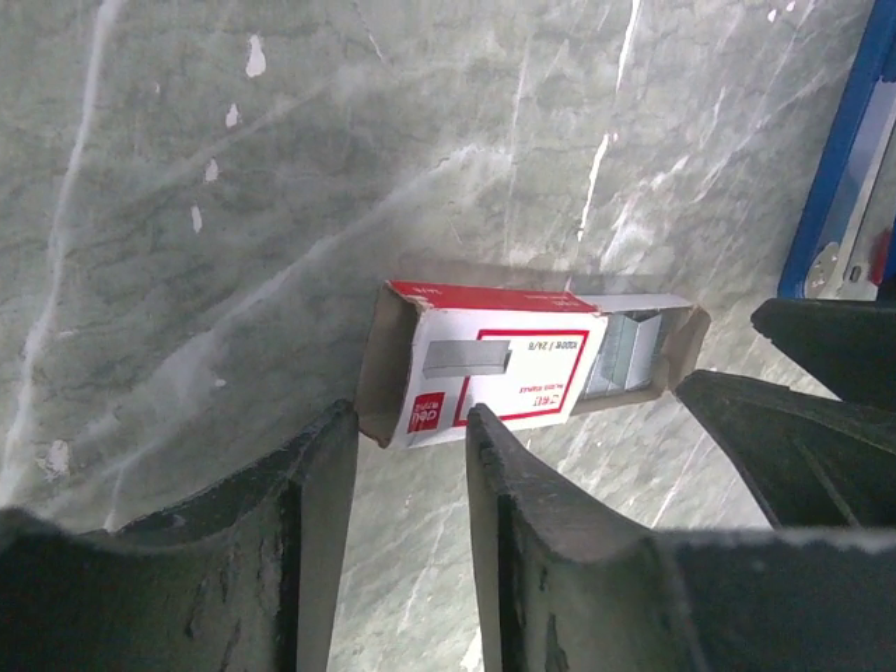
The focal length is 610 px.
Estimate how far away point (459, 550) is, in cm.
21.0
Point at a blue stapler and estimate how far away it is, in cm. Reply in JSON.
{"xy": [891, 220], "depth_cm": 24.9}
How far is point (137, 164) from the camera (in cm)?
10.2
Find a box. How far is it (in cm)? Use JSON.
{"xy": [471, 346], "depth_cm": 14.6}
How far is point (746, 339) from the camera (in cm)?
28.3
